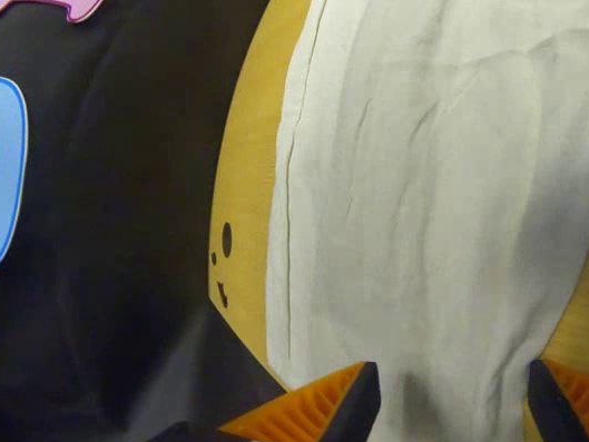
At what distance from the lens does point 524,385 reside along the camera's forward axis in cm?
11.6

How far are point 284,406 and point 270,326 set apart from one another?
0.901 ft

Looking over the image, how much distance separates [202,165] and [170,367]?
426mm

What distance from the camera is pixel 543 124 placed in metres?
0.112

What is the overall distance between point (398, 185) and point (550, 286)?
10.7 cm

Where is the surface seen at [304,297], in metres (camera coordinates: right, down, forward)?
(0.006, 0.073, 0.300)

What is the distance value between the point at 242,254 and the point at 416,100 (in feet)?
1.171

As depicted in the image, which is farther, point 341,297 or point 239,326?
point 239,326

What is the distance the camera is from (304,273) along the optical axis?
0.300m

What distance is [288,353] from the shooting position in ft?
1.099

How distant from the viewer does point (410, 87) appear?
0.607 feet

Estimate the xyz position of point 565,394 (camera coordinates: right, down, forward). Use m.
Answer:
(0.081, 0.070, 0.080)

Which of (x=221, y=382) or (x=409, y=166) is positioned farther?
(x=221, y=382)

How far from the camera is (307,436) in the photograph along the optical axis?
92 mm

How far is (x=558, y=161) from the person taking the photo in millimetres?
107

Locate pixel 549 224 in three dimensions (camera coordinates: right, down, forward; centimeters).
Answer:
(9.7, 0.2, 11.1)

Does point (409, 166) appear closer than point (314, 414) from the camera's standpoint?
No

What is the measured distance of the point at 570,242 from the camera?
10.3 cm

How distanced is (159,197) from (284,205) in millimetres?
372

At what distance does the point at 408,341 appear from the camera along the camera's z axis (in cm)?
18.2

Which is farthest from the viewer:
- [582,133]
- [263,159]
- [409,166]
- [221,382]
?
[221,382]

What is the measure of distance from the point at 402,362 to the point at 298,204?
0.176m

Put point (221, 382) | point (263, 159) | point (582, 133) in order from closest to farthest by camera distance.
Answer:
1. point (582, 133)
2. point (263, 159)
3. point (221, 382)
